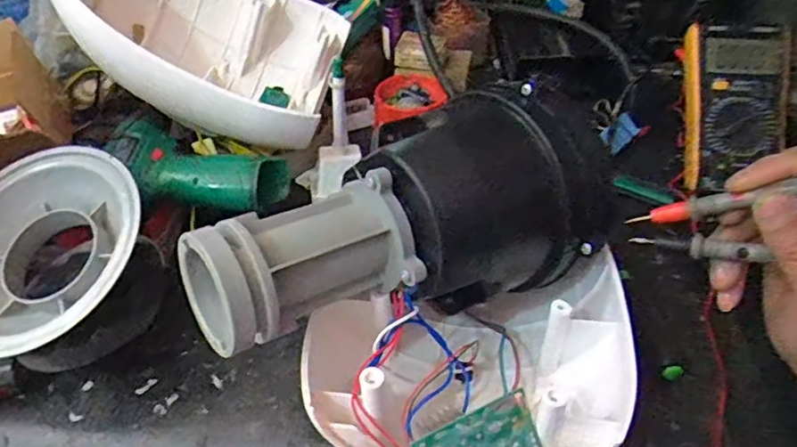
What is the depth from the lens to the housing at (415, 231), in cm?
36.6
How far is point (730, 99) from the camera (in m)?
0.56
